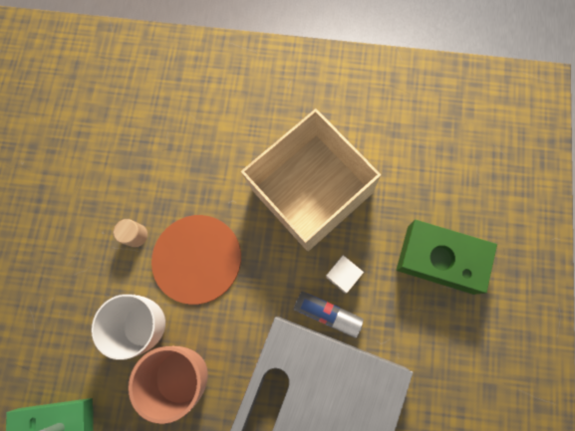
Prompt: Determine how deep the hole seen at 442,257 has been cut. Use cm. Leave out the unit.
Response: 1.4

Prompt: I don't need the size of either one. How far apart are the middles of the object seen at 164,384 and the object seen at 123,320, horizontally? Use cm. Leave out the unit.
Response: 6.7

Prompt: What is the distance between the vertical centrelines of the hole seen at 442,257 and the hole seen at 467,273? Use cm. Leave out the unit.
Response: 2.8

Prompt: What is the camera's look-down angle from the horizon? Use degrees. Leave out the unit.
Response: 77

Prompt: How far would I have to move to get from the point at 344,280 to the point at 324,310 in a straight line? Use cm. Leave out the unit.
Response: 3.6

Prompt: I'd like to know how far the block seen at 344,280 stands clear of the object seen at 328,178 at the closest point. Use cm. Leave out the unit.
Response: 3.0

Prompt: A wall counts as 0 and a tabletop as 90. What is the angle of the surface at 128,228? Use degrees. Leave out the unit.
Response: 90

